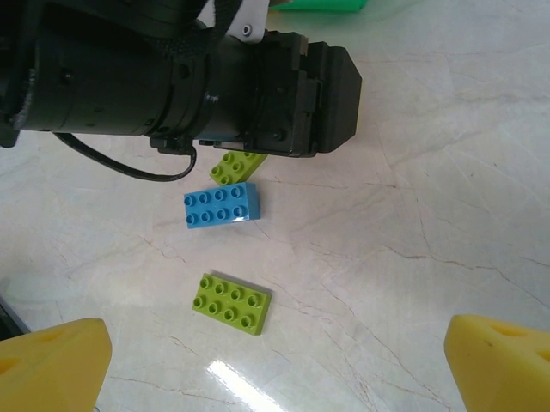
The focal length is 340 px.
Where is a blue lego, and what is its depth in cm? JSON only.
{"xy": [222, 206], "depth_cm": 28.6}
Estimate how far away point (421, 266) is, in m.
0.224
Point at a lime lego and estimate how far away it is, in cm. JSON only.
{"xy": [231, 303], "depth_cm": 26.6}
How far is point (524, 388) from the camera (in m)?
0.066
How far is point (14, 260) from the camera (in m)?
0.435
